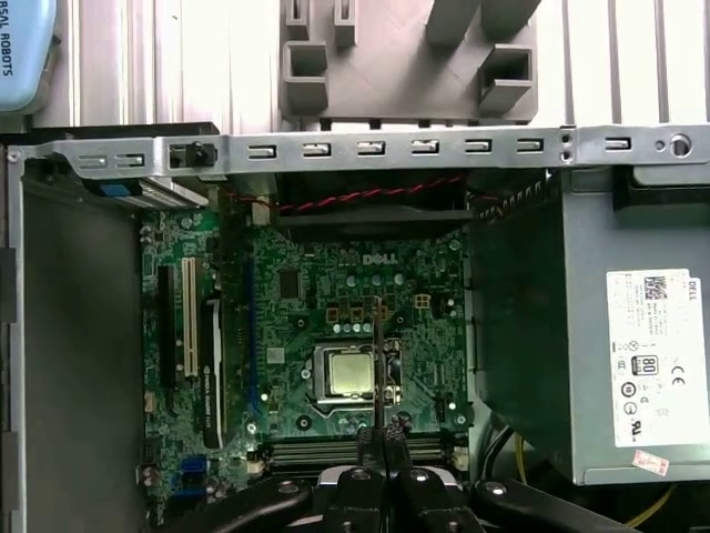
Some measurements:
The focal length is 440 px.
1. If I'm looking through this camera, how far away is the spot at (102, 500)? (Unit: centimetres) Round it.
26 cm
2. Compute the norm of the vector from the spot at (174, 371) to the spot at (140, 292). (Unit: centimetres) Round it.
7 cm
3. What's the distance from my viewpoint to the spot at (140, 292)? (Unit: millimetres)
332 mm
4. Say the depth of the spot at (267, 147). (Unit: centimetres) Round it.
18 cm
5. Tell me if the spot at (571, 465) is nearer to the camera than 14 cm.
No
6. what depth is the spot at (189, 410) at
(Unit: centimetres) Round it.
33 cm
